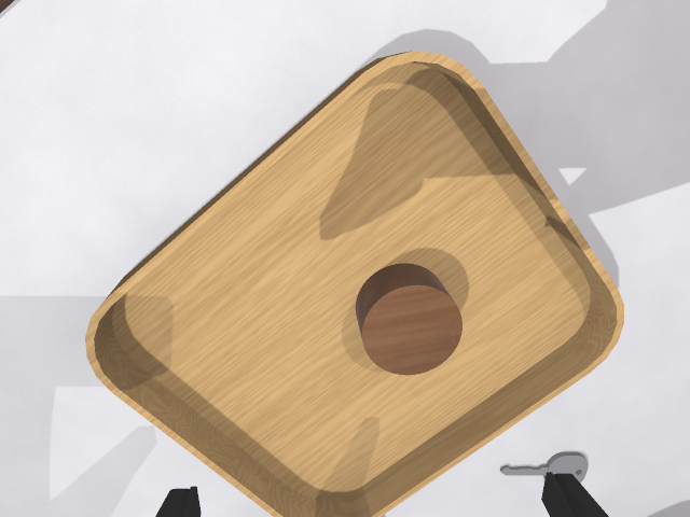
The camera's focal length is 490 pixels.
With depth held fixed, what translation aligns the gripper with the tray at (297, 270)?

2.5cm to the left; 1.2cm up

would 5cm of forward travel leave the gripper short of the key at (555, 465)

Yes

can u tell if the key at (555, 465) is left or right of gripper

Right

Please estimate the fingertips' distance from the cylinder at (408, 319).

9.7cm

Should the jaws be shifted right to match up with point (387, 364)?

Yes

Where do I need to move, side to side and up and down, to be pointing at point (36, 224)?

13.6cm to the left; 3.7cm up

